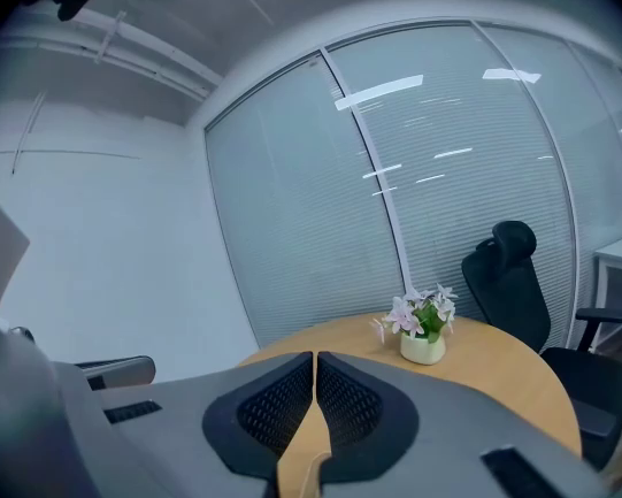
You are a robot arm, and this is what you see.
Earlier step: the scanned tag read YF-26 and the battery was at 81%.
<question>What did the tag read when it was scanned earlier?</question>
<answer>The tag read YF-26.</answer>
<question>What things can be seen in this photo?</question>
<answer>There is a round wooden table, a white pot of pink and white flowers, a black office chair, glass panels with blinds, a white wall and part of a gripper.</answer>
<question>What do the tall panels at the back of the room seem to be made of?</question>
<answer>They seem to be made of glass.</answer>
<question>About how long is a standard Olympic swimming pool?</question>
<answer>A standard Olympic swimming pool is 50 metres long.</answer>
<question>closest to cam between pixel (200, 334) and pixel (478, 338)?</question>
<answer>That would be pixel (478, 338).</answer>
<question>How much distance separates the camera from the flower pot at (421, 327)?</question>
<answer>The depth is 12.7 inches.</answer>
<question>Give me the depth of pixel (348, 308).</question>
<answer>Approximately 28.9 inches.</answer>
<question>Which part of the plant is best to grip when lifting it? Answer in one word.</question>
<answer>Pot</answer>
<question>What's the camera depth reading for pixel (363, 368)?</question>
<answer>Around 2.8 inches.</answer>
